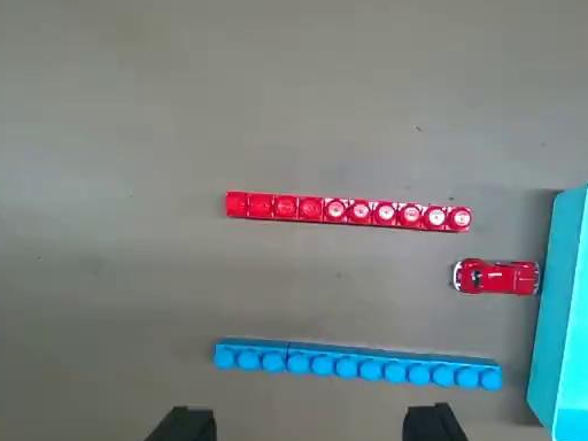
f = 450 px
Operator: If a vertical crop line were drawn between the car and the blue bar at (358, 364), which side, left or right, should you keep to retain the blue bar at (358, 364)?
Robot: left
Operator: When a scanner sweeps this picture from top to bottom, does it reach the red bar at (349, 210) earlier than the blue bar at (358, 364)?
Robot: yes
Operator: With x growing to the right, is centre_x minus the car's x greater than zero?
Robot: no
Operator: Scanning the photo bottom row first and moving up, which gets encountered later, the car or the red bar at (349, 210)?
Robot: the red bar
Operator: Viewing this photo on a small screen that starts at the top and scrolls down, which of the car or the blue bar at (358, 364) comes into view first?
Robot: the car
